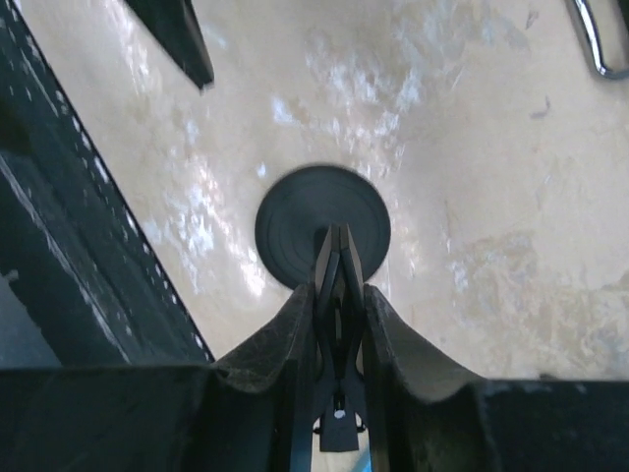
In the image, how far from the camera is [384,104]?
33.1 centimetres

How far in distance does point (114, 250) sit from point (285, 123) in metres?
0.170

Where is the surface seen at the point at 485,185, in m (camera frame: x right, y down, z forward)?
(0.143, -0.042, 0.348)

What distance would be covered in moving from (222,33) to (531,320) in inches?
13.95

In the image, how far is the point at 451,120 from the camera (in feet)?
1.098

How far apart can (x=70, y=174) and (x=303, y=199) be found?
0.585 ft

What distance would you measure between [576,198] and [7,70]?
0.454 meters

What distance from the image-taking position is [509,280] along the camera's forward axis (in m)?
0.368

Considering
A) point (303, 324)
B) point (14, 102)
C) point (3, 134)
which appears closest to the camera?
point (303, 324)

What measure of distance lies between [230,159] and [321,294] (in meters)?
0.238

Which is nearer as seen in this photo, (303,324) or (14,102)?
(303,324)

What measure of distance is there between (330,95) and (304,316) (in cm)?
25.3

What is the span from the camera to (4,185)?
33.5 centimetres

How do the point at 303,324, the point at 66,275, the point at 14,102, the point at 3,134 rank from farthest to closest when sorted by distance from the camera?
the point at 66,275 > the point at 14,102 > the point at 3,134 > the point at 303,324

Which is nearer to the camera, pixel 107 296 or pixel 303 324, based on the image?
pixel 303 324

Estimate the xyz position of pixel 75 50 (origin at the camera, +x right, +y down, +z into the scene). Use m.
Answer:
(-0.172, -0.134, 0.320)

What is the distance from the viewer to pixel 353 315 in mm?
127

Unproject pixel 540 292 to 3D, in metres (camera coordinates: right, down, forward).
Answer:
(0.205, 0.051, 0.372)

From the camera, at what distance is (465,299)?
1.220ft

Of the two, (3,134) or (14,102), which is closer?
(3,134)

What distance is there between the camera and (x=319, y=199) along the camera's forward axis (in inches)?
13.54

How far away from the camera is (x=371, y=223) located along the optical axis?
34.8 centimetres

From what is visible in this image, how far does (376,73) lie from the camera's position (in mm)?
326
